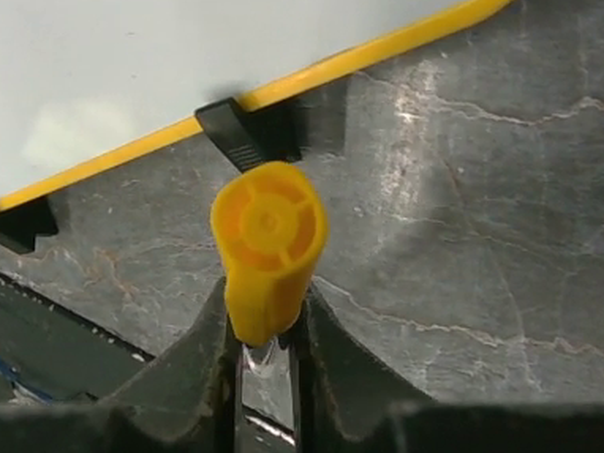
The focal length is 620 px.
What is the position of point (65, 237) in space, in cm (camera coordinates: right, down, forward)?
(-11.2, 0.5, 28.9)

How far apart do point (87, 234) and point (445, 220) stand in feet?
0.555

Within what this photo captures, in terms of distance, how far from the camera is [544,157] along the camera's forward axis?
16.5 centimetres

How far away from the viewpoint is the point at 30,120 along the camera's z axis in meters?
0.212

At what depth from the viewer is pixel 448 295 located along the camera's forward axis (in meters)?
0.192

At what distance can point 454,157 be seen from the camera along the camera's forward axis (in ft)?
0.585

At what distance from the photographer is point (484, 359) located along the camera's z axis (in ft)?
0.631

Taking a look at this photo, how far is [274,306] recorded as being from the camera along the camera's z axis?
0.267 feet

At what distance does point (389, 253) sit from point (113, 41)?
105 millimetres

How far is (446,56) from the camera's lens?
0.560 feet

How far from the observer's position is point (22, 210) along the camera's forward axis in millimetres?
278

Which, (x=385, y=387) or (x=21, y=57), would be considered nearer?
(x=385, y=387)

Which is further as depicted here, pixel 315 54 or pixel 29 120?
pixel 29 120

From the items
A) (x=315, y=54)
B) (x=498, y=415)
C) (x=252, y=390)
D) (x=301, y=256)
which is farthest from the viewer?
(x=252, y=390)

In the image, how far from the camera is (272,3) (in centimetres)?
14.7

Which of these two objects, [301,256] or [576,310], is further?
[576,310]

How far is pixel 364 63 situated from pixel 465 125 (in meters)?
0.039

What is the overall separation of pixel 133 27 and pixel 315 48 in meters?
0.051

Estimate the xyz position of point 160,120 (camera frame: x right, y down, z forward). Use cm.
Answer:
(-4.4, -3.3, 19.1)

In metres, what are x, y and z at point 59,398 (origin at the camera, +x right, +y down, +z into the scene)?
(-0.131, 0.093, 0.329)

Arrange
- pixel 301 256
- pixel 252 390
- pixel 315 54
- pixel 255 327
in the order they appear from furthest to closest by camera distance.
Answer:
pixel 252 390, pixel 315 54, pixel 255 327, pixel 301 256

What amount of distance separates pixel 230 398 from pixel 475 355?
122mm

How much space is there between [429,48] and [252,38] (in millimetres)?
51
